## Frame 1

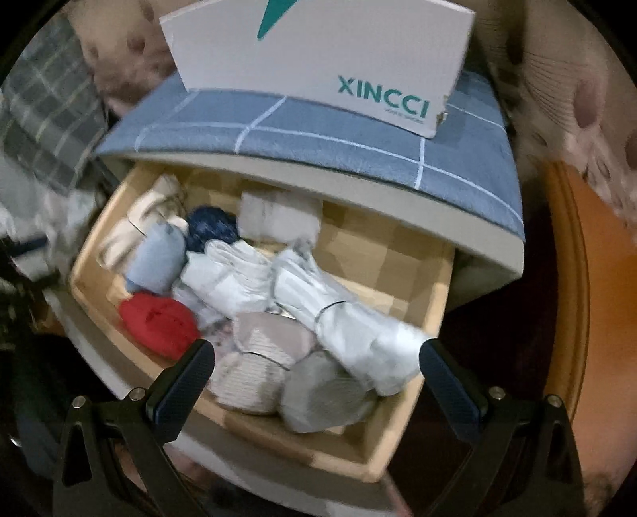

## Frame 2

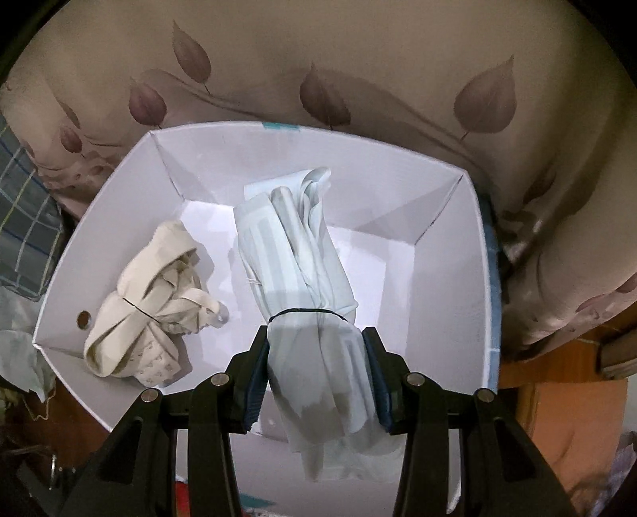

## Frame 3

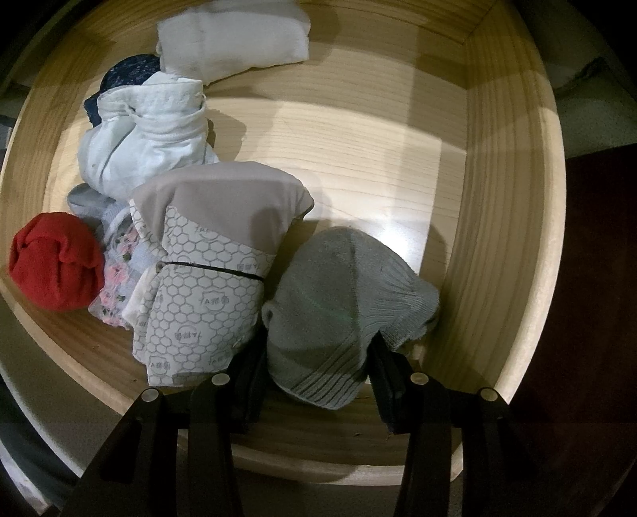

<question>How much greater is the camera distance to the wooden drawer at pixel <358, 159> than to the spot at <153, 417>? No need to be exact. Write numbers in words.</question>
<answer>Eight centimetres.</answer>
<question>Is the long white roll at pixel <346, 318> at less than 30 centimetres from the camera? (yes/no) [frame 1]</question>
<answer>Yes.</answer>
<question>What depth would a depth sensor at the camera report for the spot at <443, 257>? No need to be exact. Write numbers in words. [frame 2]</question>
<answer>Nineteen centimetres.</answer>
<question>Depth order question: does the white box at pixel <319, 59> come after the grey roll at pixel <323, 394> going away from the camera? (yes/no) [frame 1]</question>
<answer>No.</answer>
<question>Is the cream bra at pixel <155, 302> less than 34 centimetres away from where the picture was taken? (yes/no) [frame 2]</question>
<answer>Yes.</answer>
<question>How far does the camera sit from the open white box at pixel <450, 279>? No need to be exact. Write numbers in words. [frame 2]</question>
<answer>Seventeen centimetres.</answer>
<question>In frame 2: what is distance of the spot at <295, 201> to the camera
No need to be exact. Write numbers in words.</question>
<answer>Twelve centimetres.</answer>
